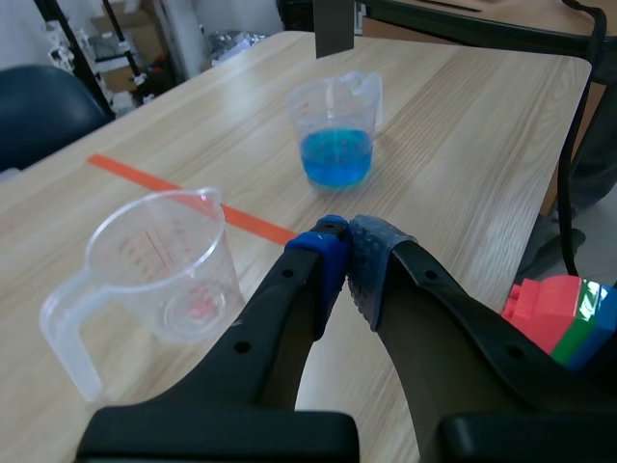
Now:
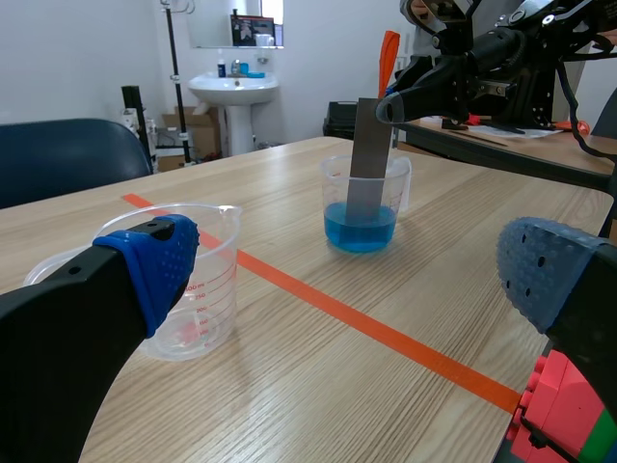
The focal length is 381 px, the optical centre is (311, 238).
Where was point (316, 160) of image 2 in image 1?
[279, 69]
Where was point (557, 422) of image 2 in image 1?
hidden
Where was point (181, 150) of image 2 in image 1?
[125, 60]
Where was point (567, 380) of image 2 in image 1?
[538, 312]
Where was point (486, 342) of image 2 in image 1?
[468, 266]
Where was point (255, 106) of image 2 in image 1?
out of view
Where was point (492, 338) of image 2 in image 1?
[473, 260]
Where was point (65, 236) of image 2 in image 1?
[47, 222]
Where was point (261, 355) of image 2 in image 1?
hidden
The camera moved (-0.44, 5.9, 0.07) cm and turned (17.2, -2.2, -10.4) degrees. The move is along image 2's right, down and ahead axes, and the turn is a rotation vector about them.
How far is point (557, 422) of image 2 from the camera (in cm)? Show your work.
In image 1: hidden, so can't triangulate
Estimated depth ≈ 20.3 cm
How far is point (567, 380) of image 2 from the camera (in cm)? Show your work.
In image 1: (538, 312)
Lens distortion: small
Without the rotation = (538, 312) rotated by (-17.2, 2.2, 10.4) degrees = (559, 496)
Shift in y = 496 − 380 = 116 px
Pixels from centre = 496 − 238 = 258 px
Depth = (focal length × move down − pixels from centre × move ahead) ÷ shift = (381 × 5.9 − 258 × 0.07) ÷ 116 = (2247.9 − 18.06) ÷ 116 = 2229.84 ÷ 116 = 19.2 cm
